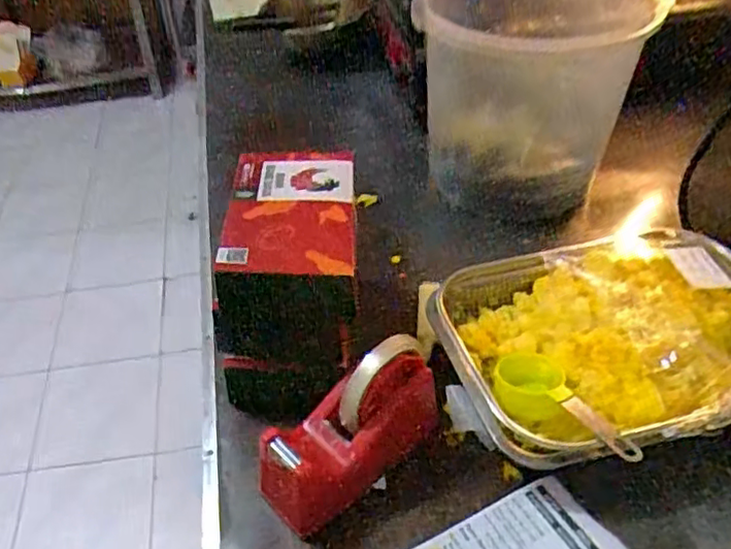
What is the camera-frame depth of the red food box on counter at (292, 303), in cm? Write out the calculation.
Edges: (284, 152), (284, 421)
Physical size parallel to the image plane: about 25.8 cm
Apparent size = 421 - 152 = 269 px
Focal length: about 630 px
Depth = focal length * physical size / apparent size = 630 * 25.8 / 269 = 60.4 cm
